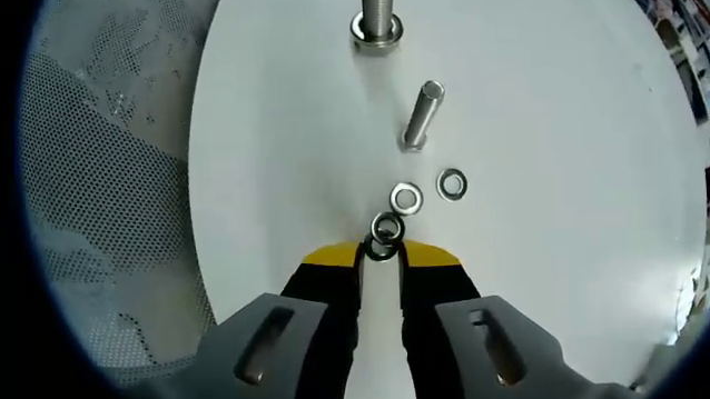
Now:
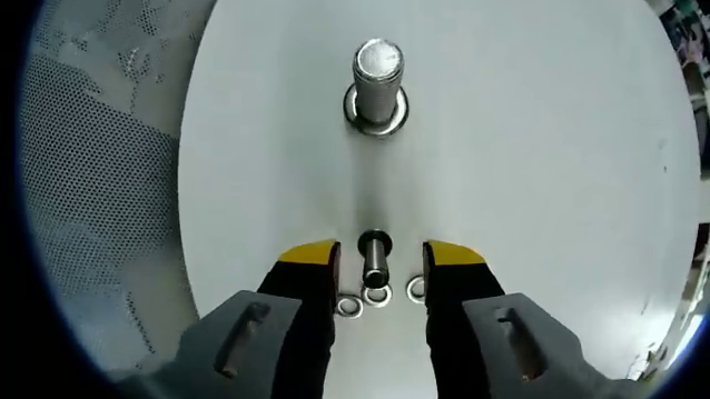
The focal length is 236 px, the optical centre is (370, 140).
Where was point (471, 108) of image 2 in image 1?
[453, 33]
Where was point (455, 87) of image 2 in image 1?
[437, 20]
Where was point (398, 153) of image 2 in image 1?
[402, 67]
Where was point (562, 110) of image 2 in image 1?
[532, 34]
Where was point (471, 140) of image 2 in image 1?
[460, 54]
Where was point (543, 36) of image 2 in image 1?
out of view
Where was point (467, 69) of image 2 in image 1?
[444, 9]
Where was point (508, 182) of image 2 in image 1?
[502, 84]
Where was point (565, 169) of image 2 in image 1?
[550, 76]
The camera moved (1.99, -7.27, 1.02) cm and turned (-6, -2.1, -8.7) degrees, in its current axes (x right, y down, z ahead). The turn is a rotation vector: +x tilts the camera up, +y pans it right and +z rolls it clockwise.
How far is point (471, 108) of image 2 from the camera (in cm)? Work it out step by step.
Match in image 1: (453, 33)
Lens distortion: too large to triangulate
Estimated depth ~ 15.1 cm
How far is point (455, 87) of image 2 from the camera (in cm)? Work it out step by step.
Match in image 1: (437, 20)
Lens distortion: too large to triangulate
Estimated depth ~ 15.4 cm
